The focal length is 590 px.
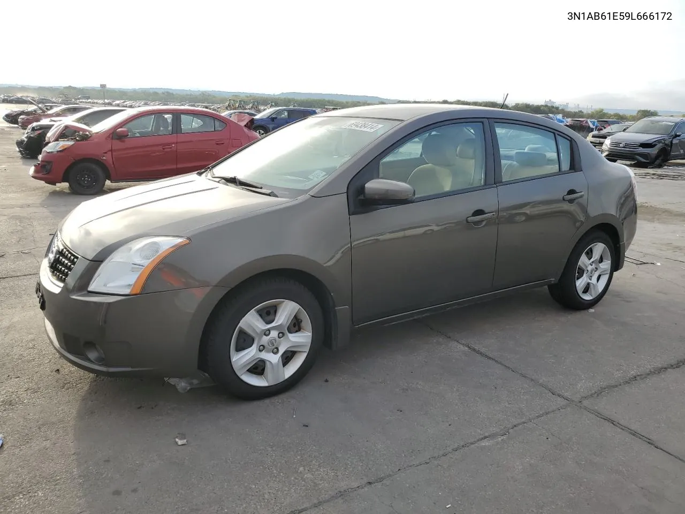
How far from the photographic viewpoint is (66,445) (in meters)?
2.87

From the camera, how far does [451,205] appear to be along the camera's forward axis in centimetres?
392

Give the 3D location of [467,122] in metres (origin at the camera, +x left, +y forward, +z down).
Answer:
(-0.88, 4.18, -0.95)

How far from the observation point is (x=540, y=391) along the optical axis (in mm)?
3586

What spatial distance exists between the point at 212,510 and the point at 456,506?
3.37 feet

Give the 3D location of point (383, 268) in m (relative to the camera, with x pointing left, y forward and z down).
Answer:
(-0.26, 3.66, 0.07)

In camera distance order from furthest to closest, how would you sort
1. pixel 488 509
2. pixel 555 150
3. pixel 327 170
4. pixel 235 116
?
1. pixel 235 116
2. pixel 555 150
3. pixel 327 170
4. pixel 488 509

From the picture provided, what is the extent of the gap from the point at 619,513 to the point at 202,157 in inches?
379

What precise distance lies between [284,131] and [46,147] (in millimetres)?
7563

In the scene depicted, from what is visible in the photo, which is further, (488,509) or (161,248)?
(161,248)

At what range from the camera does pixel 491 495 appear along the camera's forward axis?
103 inches

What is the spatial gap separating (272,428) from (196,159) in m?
8.54

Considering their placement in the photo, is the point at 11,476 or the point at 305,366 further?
the point at 305,366

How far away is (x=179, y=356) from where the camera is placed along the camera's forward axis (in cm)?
306

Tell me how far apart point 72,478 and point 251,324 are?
3.61 ft

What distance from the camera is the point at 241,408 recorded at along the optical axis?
3.27 meters

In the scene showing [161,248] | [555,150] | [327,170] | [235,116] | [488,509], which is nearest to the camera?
[488,509]

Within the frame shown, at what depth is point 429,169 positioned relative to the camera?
3969mm

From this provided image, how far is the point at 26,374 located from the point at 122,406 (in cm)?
76

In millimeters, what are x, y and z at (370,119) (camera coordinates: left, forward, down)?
(-197, 4156, -964)

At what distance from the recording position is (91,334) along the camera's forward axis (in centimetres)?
296

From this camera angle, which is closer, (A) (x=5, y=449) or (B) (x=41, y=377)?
(A) (x=5, y=449)

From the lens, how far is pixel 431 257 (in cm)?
385
